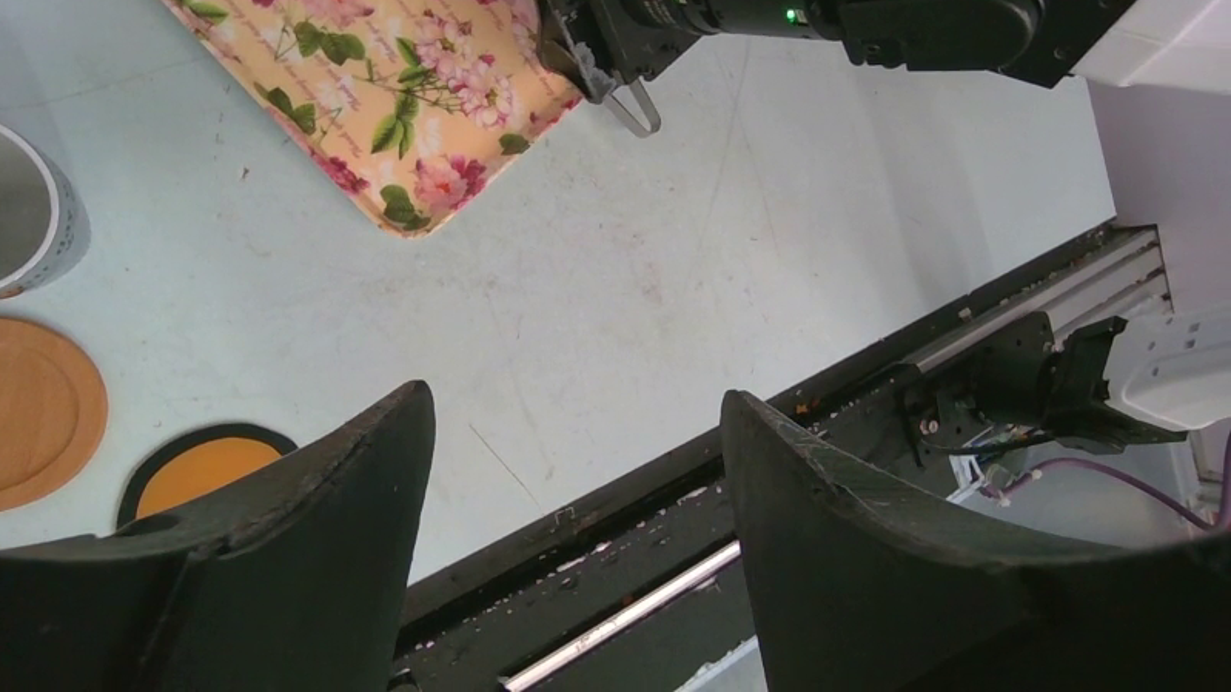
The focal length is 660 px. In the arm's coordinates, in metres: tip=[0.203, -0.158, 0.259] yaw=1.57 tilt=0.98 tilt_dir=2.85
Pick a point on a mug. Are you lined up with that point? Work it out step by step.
Mug: at (3, 213)
Where the gripper would land if lowered straight down: (403, 368)
Offset right in the image ≈ -0.182 m
Offset up in the image ≈ 0.073 m
Image right, in the arm's axes = (cos(yaw), sin(yaw)) = (cos(1.57), sin(1.57)) = (0.001, 1.000)
Image up, in the arm's axes = (-sin(yaw), cos(yaw)) = (-1.000, 0.001)
Move = offset right × image right + offset up × image up = -0.182 × (0.001, 1.000) + 0.073 × (-1.000, 0.001) = (-0.073, -0.182) m
New position = tip + move = (0.203, -0.158) + (-0.073, -0.182) = (0.130, -0.340) m
Distance to move = √((-0.073)² + (-0.182)²) = 0.196 m
Lined up (within 0.02 m)? 0.196 ≥ 0.02, so no
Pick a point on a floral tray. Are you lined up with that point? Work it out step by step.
Floral tray: at (375, 43)
Where the gripper would land if lowered straight down: (403, 368)
Offset right in the image ≈ -0.019 m
Offset up in the image ≈ 0.183 m
Image right, in the arm's axes = (cos(yaw), sin(yaw)) = (cos(1.57), sin(1.57)) = (0.001, 1.000)
Image up, in the arm's axes = (-sin(yaw), cos(yaw)) = (-1.000, 0.001)
Move = offset right × image right + offset up × image up = -0.019 × (0.001, 1.000) + 0.183 × (-1.000, 0.001) = (-0.183, -0.019) m
New position = tip + move = (0.203, -0.158) + (-0.183, -0.019) = (0.020, -0.177) m
Distance to move = √((-0.183)² + (-0.019)²) = 0.184 m
Lined up (within 0.02 m)? 0.184 ≥ 0.02, so no
